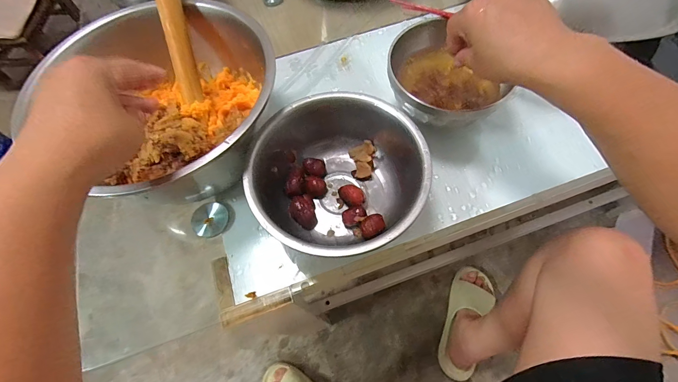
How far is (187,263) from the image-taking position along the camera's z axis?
927 mm

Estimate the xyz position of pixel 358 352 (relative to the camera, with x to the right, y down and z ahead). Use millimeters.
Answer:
(48, 403, 784)

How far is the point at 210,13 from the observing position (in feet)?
1.260

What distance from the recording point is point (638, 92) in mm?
226

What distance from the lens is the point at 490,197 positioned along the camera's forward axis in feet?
1.246

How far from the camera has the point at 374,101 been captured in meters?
0.347

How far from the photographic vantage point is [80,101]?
0.205m

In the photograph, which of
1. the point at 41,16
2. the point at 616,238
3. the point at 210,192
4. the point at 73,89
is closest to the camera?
the point at 73,89

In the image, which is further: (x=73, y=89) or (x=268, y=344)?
(x=268, y=344)

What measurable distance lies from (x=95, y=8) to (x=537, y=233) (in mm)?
1795

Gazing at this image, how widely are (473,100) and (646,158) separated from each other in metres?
0.187

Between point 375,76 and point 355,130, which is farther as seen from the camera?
point 375,76

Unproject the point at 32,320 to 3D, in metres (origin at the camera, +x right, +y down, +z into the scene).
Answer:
(-0.159, 0.067, 0.163)

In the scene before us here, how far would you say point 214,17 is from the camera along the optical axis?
385 millimetres

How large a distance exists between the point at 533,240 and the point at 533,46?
2.479 feet

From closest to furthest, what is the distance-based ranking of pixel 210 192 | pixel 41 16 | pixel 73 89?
pixel 73 89
pixel 210 192
pixel 41 16

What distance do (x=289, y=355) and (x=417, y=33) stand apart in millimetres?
765

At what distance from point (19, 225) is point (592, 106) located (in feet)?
1.241

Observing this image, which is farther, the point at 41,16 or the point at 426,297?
the point at 41,16

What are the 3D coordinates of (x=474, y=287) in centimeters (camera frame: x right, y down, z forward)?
(34.5, 24.5, 79.7)

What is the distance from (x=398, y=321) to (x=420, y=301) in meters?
0.075

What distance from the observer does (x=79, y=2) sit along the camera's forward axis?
1.225 metres

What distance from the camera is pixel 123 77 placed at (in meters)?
0.243
